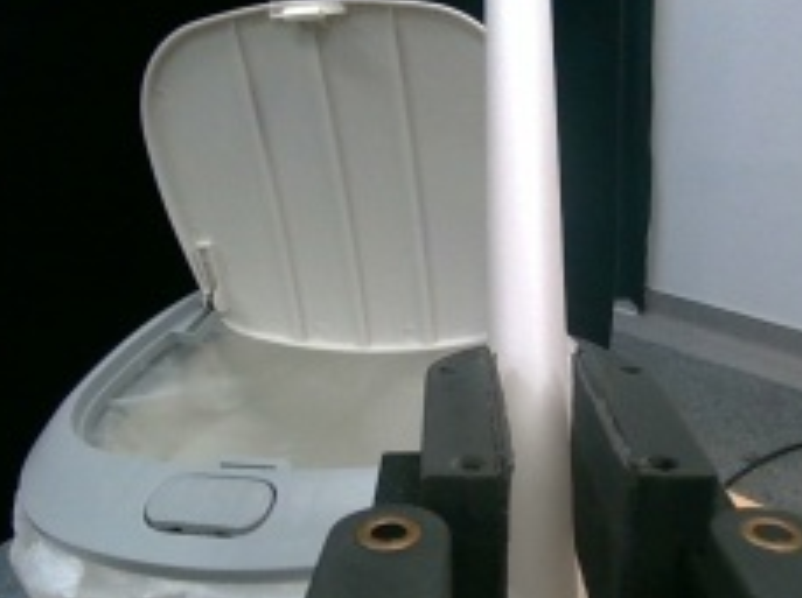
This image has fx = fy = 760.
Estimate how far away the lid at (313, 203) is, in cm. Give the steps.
Actual size ≈ 15.1 cm
Endpoints: (313, 1), (313, 344)
Size in the image = 344 − 1 = 343 px
Distance from the camera = focal length × actual size / size in the image = 760 × 15.1 / 343 = 33.5 cm
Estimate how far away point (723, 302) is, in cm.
193.8
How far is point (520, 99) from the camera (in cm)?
12.5
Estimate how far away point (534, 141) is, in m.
0.121
